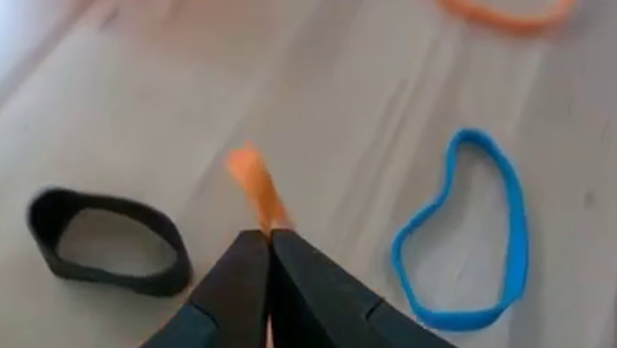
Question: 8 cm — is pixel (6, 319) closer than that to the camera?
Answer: no

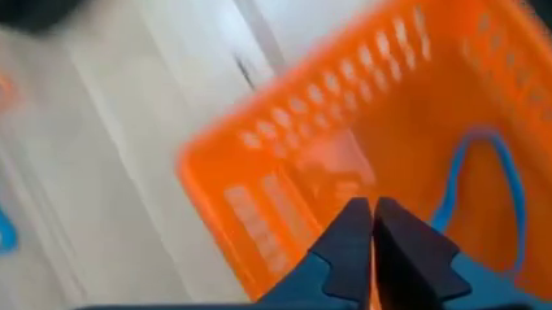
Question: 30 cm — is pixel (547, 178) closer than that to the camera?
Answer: yes

